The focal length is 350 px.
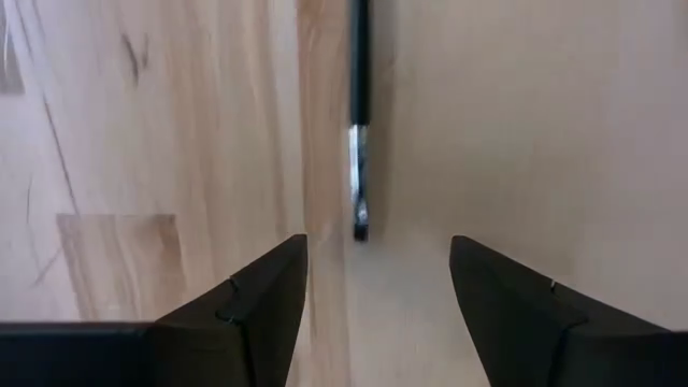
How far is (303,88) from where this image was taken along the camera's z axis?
10.7 centimetres

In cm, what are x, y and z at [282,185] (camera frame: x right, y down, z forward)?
(-2.1, -0.4, 11.4)

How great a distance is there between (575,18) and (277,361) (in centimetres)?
12.3

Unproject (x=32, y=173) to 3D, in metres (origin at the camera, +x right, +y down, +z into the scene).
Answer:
(-0.106, -0.008, 0.117)

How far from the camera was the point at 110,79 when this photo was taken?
108mm

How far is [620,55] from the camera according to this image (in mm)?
101

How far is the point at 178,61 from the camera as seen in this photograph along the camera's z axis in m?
0.106

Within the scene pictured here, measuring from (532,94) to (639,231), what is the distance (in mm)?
59

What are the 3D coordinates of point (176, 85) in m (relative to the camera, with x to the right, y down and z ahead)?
(-0.053, -0.035, 0.108)

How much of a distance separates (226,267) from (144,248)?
0.029 metres

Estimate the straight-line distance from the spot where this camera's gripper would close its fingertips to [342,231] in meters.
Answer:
0.016

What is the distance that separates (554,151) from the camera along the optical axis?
10.9 centimetres

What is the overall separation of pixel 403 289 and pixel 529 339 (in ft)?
0.191

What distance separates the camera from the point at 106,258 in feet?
0.404

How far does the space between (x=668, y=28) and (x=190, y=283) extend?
0.557 ft

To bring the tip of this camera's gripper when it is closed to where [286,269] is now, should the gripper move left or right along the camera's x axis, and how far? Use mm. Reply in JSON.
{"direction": "left", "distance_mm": 25}

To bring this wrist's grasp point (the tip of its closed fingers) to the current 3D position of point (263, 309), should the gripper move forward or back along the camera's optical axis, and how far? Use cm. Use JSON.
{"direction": "back", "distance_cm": 4.0}

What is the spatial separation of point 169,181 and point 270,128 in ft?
0.128

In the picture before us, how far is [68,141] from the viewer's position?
4.47 inches

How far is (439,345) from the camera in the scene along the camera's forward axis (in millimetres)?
127

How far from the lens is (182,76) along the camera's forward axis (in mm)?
107

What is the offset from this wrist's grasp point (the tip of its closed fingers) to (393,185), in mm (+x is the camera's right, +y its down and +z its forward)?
(5, -23, 3)
